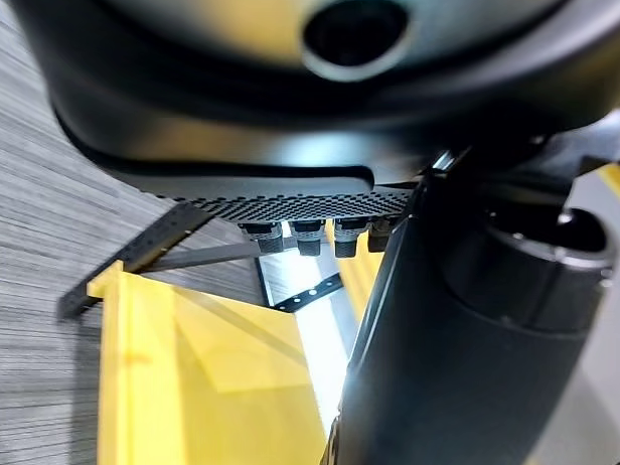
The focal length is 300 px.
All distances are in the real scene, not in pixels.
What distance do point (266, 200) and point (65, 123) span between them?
0.04 metres

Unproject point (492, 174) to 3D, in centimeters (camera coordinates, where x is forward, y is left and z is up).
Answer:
(5.9, -3.6, 1.1)

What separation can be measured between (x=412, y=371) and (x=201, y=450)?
0.49m

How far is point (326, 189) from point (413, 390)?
5.3 cm

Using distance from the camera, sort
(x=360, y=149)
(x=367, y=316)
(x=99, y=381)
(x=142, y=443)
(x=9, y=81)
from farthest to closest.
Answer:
(x=9, y=81) > (x=99, y=381) > (x=142, y=443) > (x=367, y=316) > (x=360, y=149)

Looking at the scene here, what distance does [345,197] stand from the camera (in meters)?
0.08

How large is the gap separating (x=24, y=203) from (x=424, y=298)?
30.48 inches

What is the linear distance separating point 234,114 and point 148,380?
19.35 inches

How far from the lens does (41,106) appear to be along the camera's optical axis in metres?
0.72

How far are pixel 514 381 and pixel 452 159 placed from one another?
51 mm

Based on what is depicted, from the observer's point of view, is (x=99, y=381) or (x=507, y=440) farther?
(x=99, y=381)

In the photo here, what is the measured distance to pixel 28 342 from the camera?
19.09 inches

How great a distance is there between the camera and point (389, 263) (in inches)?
3.09

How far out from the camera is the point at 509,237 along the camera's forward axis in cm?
5.8

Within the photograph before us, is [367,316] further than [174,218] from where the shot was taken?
No

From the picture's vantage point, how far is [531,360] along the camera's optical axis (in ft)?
0.20

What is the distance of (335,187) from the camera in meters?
0.07

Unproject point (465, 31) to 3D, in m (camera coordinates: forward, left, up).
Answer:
(0.044, -0.023, 0.029)

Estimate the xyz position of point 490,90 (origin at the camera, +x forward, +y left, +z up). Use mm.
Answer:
(48, -29, 23)

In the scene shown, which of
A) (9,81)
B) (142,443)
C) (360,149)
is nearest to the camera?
(360,149)

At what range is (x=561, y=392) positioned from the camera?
0.07 metres

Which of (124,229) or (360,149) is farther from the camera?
(124,229)

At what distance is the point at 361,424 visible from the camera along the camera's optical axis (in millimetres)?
85
